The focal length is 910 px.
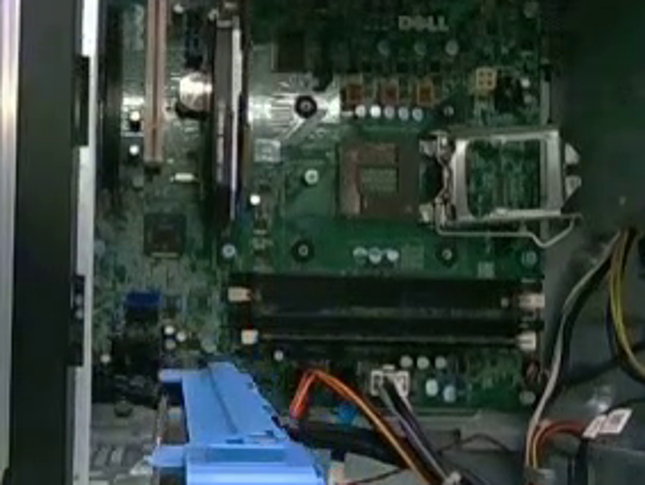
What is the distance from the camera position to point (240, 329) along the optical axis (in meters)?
0.448

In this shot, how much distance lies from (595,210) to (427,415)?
0.129 m

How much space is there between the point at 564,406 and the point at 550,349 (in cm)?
3.1

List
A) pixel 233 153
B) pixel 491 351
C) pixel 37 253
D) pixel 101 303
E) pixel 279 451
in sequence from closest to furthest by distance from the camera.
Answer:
1. pixel 279 451
2. pixel 37 253
3. pixel 233 153
4. pixel 101 303
5. pixel 491 351

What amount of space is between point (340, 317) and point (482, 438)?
3.99 inches

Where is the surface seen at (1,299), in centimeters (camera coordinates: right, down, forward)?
(-16.9, 2.9, 46.0)

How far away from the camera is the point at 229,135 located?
1.311 ft

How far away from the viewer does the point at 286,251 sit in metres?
0.470

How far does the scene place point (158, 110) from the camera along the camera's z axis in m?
0.454

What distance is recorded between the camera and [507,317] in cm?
47.7

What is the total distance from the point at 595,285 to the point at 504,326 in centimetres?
5.3

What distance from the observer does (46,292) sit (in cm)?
29.3

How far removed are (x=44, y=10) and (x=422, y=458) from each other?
25.2cm

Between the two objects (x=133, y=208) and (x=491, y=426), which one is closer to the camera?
(x=133, y=208)

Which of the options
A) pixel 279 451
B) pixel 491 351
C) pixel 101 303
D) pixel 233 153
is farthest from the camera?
pixel 491 351

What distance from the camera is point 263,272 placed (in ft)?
1.528

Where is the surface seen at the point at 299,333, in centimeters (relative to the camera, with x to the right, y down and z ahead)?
(-1.2, 4.5, 45.2)

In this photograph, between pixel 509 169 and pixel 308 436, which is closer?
pixel 308 436

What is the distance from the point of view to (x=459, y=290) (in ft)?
1.565

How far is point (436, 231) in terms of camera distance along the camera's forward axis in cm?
48.4

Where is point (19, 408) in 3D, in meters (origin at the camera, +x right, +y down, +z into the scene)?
(-0.100, 0.055, 0.286)

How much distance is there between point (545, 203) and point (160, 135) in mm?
195

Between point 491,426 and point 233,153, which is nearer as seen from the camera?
point 233,153
